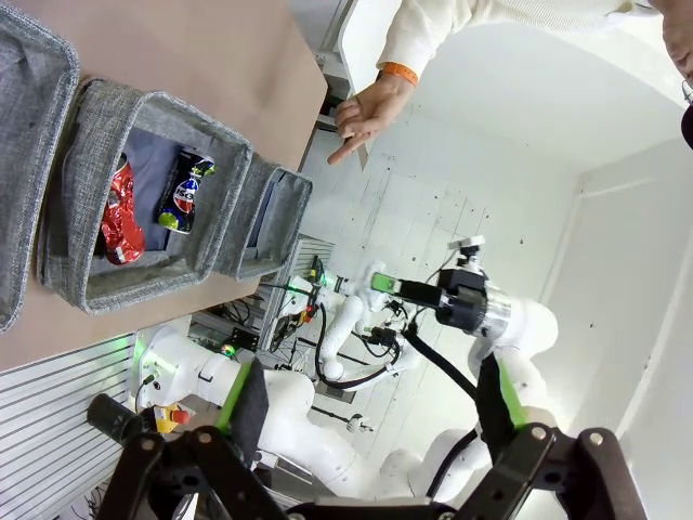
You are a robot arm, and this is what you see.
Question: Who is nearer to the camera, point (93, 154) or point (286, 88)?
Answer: point (93, 154)

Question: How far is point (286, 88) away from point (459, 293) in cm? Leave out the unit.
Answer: 53.6

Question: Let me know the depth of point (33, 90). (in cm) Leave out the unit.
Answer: 21.8

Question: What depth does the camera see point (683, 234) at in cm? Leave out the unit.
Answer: 162.5

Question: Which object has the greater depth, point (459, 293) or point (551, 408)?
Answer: point (551, 408)

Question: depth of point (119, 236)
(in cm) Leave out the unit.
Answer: 38.1

